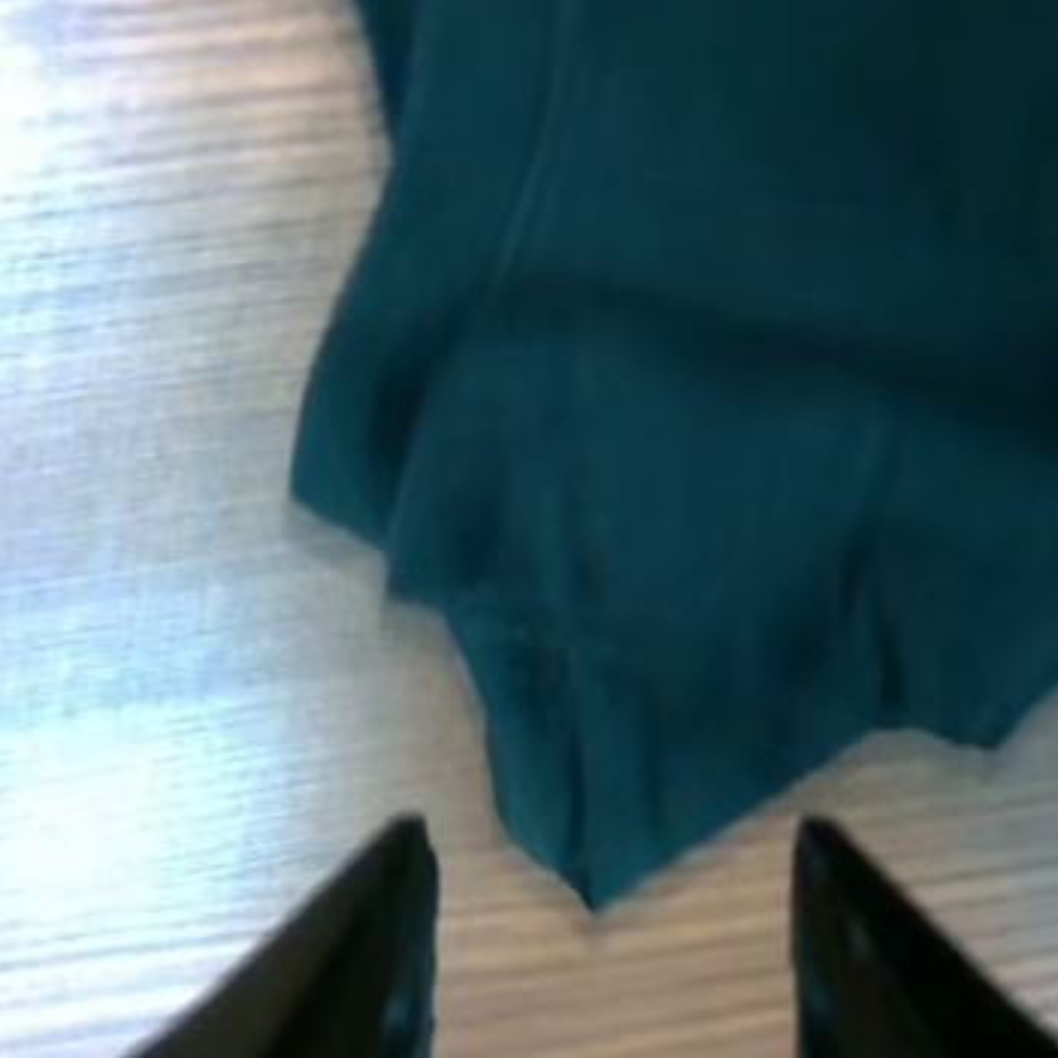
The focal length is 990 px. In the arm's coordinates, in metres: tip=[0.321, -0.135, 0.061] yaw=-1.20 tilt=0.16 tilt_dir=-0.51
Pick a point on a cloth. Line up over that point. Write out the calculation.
Cloth: pixel (959, 318)
Where the gripper would land: (561, 572)
Offset right in the picture ~ 0.063 m
Offset up in the picture ~ 0.041 m
Picture right, in the arm's axes = (cos(yaw), sin(yaw)) = (cos(-1.20), sin(-1.20)) = (0.362, -0.932)
Picture up, in the arm's axes = (-sin(yaw), cos(yaw)) = (0.932, 0.362)
Move = offset right * picture right + offset up * picture up = 0.063 * (0.362, -0.932) + 0.041 * (0.932, 0.362) = (0.061, -0.044) m
Target = tip + move = (0.321, -0.135) + (0.061, -0.044) = (0.382, -0.179) m
Length of the move = sqrt(0.061**2 + (-0.044)**2) = 0.075 m
Lined up to begin with (within 0.02 m)? 0.075 >= 0.02, so no
